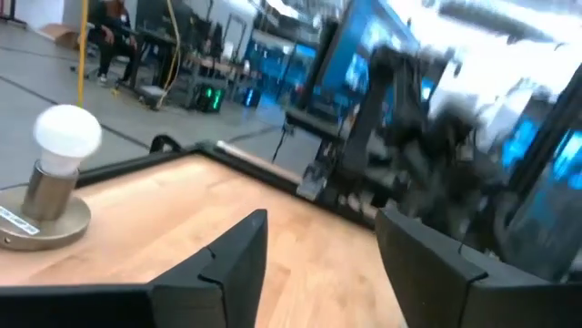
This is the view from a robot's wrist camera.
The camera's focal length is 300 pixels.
The spot at pixel (466, 277) is how far from the camera in cm? Just the number. -> 5.9
please estimate depth for the spot at pixel (165, 217)
(Unit: cm) Just the number. -> 47.1
Depth check: is the spot at pixel (32, 86) in front of the spot at pixel (75, 229) from the camera's point of view? -> no
